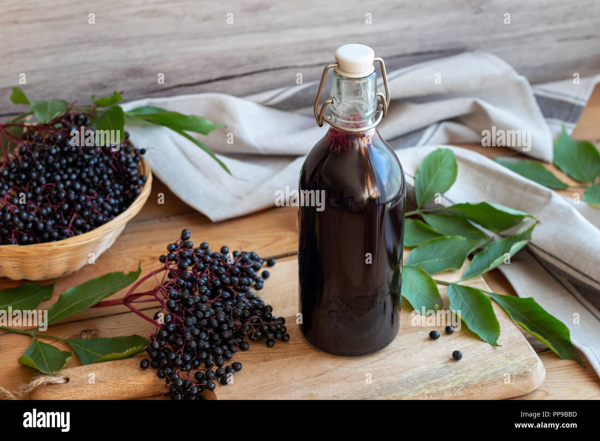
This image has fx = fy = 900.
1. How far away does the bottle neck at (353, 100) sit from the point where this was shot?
The bottle neck at (353, 100) sits about 58.6 centimetres away.
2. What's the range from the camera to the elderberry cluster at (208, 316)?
It's 66.3 centimetres away.
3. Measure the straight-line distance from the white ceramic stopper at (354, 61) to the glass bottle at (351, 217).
It comes to 10.8 centimetres.
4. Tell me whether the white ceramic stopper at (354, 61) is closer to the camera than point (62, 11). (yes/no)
yes
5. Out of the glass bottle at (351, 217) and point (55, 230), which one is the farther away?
I'd go with point (55, 230).
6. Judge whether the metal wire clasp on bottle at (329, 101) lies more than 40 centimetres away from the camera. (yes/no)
yes
